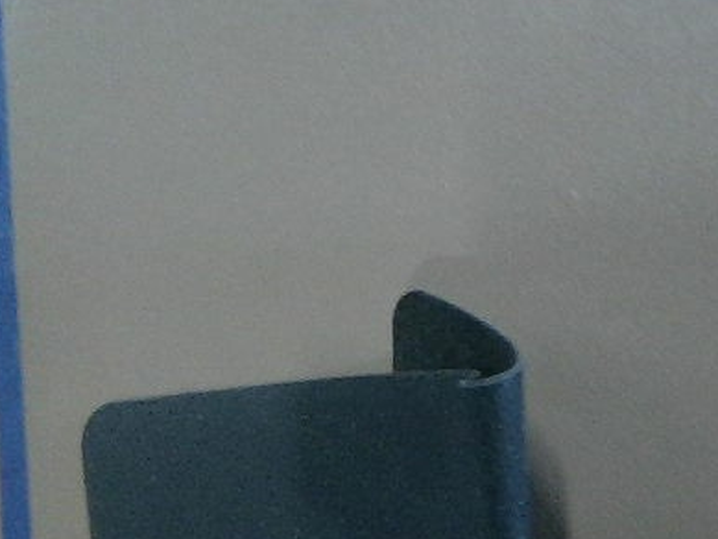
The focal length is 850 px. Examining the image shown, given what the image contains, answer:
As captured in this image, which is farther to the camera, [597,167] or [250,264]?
[250,264]

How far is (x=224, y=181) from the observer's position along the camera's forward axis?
21.4 centimetres

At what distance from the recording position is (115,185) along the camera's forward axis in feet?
0.74

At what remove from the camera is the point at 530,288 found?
18.4 centimetres

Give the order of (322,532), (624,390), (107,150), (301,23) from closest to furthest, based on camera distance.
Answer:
(322,532) → (624,390) → (301,23) → (107,150)

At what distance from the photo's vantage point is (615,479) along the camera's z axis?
17.9cm

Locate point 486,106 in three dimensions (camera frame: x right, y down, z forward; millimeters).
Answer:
(28, -36, 187)

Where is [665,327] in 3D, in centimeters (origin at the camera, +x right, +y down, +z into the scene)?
(6.3, 1.2, 17.4)

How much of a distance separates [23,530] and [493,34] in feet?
0.59

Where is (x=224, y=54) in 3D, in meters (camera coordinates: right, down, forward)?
(-0.034, -0.054, 0.213)

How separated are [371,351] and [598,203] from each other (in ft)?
0.20

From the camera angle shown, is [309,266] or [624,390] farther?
[309,266]

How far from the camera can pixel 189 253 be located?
0.22m

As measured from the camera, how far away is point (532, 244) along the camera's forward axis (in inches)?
7.24

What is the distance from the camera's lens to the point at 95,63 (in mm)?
229

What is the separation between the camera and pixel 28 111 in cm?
23.7

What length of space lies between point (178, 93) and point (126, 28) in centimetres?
2.4

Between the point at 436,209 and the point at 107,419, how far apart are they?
8.1 centimetres

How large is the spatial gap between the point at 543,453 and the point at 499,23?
9.5 centimetres

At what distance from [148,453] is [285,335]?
0.195 feet

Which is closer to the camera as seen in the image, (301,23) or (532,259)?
(532,259)

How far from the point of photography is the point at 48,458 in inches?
9.31

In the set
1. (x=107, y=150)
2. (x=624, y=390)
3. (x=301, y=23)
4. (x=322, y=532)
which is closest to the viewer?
(x=322, y=532)
